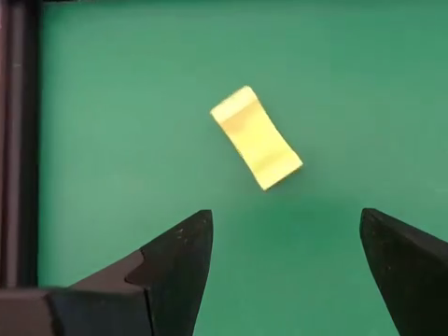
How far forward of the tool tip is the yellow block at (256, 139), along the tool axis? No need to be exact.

4 in more.

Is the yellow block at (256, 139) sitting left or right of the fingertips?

Easy: left.

